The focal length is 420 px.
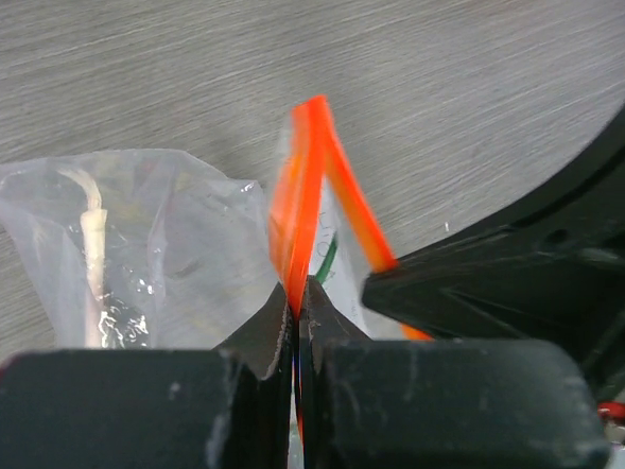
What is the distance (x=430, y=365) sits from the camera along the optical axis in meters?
0.033

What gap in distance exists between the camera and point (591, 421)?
3.1cm

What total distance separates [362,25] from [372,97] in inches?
2.48

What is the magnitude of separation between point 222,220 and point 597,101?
425 mm

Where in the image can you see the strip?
(300, 187)

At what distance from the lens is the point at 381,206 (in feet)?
1.183

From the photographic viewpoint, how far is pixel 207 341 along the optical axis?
0.303 m

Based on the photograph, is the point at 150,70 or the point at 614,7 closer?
the point at 150,70

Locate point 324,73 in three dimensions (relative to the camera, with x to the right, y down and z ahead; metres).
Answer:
(0.010, -0.135, 0.348)

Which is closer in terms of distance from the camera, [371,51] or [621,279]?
[621,279]

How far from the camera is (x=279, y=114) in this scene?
1.095ft

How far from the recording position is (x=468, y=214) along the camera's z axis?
1.278 ft

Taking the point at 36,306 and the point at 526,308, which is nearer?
the point at 526,308

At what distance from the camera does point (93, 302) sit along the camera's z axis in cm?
27.9

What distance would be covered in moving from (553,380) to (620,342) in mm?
111

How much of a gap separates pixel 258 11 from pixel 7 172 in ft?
0.717

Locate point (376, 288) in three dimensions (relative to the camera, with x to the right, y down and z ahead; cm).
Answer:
(2.5, 2.1, 16.6)

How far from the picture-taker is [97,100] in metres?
0.291
